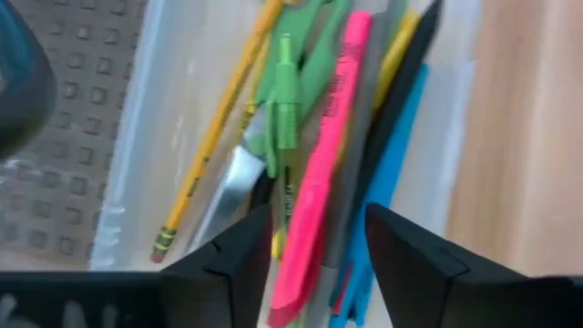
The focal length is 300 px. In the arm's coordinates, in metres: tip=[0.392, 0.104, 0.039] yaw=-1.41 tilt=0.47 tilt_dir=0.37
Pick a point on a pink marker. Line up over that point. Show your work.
Pink marker: at (328, 173)
Spot straight below the gripper: (321, 216)
Gap right in the picture ≈ 0.003 m
Gap up in the picture ≈ 0.018 m
Picture right, in the arm's axes = (cos(yaw), sin(yaw)) = (cos(-1.41), sin(-1.41)) = (0.160, -0.987)
Picture up, in the arm's axes = (-sin(yaw), cos(yaw)) = (0.987, 0.160)
Move = gap right · picture right + gap up · picture up = 0.003 · (0.160, -0.987) + 0.018 · (0.987, 0.160) = (0.018, 0.000) m
Goal = tip + move = (0.392, 0.104) + (0.018, 0.000) = (0.410, 0.104) m
Length of the move = √(0.018² + 0.000²) = 0.018 m
Lined up before moving (within 0.02 m)? 0.018 < 0.02, so yes
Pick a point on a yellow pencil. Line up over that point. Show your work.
Yellow pencil: at (214, 137)
Spot straight below the gripper: (321, 216)
Gap right in the picture ≈ -0.055 m
Gap up in the picture ≈ 0.039 m
Picture right, in the arm's axes = (cos(yaw), sin(yaw)) = (cos(-1.41), sin(-1.41)) = (0.160, -0.987)
Picture up, in the arm's axes = (-sin(yaw), cos(yaw)) = (0.987, 0.160)
Move = gap right · picture right + gap up · picture up = -0.055 · (0.160, -0.987) + 0.039 · (0.987, 0.160) = (0.030, 0.061) m
Goal = tip + move = (0.392, 0.104) + (0.030, 0.061) = (0.422, 0.165) m
Length of the move = √(0.030² + 0.061²) = 0.068 m
Lined up before moving (within 0.02 m)? 0.068 ≥ 0.02, so no
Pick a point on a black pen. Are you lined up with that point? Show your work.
Black pen: at (405, 91)
Spot straight below the gripper: (321, 216)
Gap right in the picture ≈ 0.037 m
Gap up in the picture ≈ 0.054 m
Picture right, in the arm's axes = (cos(yaw), sin(yaw)) = (cos(-1.41), sin(-1.41)) = (0.160, -0.987)
Picture up, in the arm's axes = (-sin(yaw), cos(yaw)) = (0.987, 0.160)
Move = gap right · picture right + gap up · picture up = 0.037 · (0.160, -0.987) + 0.054 · (0.987, 0.160) = (0.059, -0.028) m
Goal = tip + move = (0.392, 0.104) + (0.059, -0.028) = (0.451, 0.076) m
Length of the move = √(0.059² + (-0.028)²) = 0.065 m
Lined up (within 0.02 m)? 0.065 ≥ 0.02, so no
